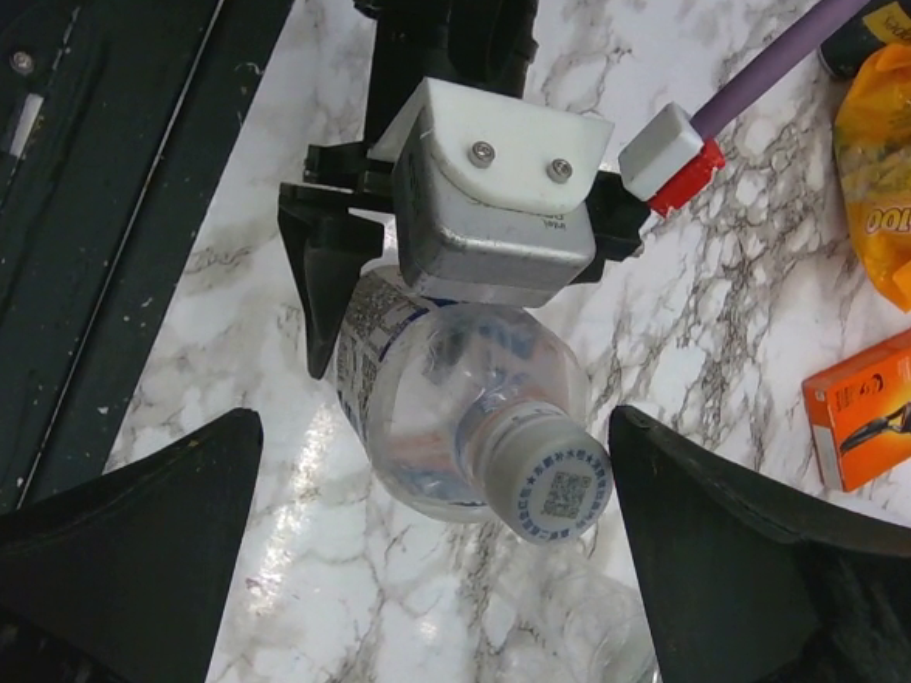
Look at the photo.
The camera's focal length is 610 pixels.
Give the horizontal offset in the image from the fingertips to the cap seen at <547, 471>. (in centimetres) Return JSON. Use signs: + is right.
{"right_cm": 2.7}

